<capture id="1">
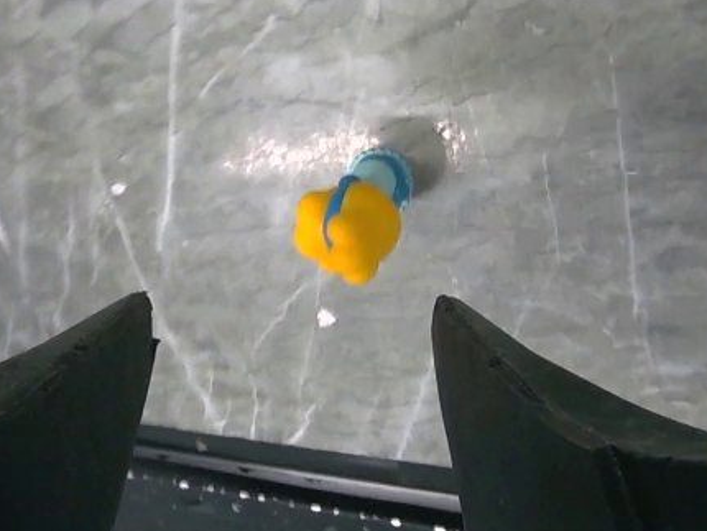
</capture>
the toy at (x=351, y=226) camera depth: 0.188 metres
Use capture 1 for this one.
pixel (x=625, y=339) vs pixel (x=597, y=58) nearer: Pixel (x=597, y=58)
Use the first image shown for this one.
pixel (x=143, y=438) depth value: 0.360 metres
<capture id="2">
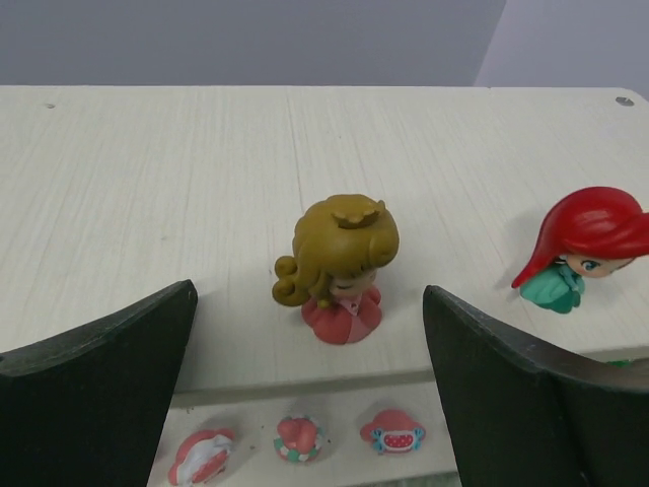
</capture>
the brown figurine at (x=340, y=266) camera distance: 0.122 metres
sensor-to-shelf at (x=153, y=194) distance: 0.195 metres
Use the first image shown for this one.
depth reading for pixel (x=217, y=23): 0.225 metres
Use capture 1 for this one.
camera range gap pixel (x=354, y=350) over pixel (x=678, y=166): 0.076 metres
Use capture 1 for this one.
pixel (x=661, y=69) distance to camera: 0.187 metres
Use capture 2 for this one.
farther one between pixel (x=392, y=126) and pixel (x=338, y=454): Pixel (x=338, y=454)
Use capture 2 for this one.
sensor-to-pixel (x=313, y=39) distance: 0.483 metres
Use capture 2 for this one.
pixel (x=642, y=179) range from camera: 0.231 metres
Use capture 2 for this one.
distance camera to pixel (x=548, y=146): 0.245 metres
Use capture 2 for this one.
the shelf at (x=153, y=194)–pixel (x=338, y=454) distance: 0.312 metres
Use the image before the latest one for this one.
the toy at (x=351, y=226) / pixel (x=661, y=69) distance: 0.100 metres
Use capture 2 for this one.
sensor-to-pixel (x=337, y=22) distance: 0.483 metres
